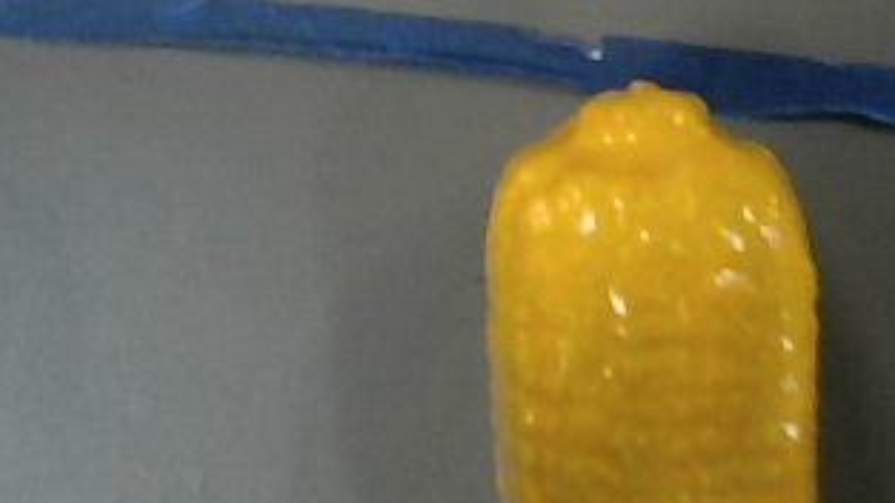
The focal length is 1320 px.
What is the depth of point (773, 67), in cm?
19.0
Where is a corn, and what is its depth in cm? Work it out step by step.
Location: (647, 258)
Edge pixels: (502, 477), (813, 473)
Apparent span = sqrt((813 - 502)^2 + (477 - 473)^2) = 311 px
Physical span: about 3.8 cm
Depth = focal length * physical span / apparent span = 1320 * 3.8 / 311 = 16.1 cm
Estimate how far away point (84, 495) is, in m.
0.192
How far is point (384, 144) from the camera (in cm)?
18.9
